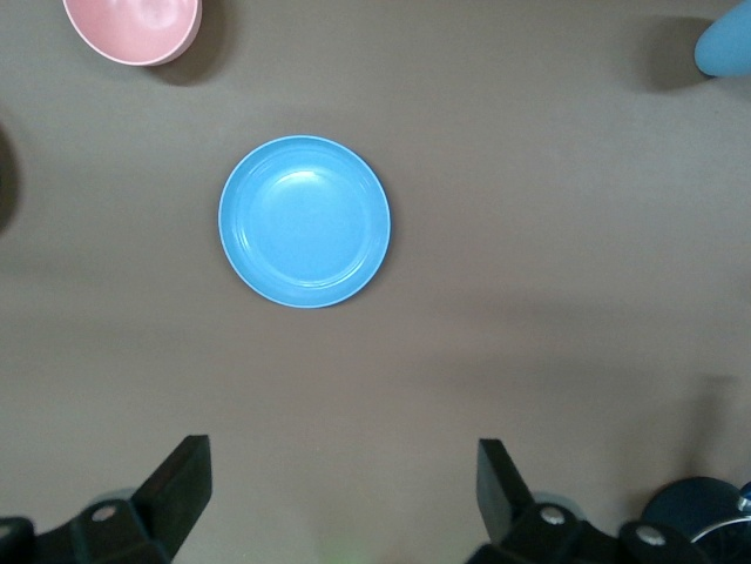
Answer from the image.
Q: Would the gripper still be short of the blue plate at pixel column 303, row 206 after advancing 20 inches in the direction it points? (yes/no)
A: No
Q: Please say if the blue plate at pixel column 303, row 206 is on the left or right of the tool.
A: Left
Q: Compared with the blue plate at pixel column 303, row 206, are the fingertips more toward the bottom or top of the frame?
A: Bottom
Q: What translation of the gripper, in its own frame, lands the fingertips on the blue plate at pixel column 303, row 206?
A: Left 2.9 inches, then up 4.2 inches, then forward 15.4 inches
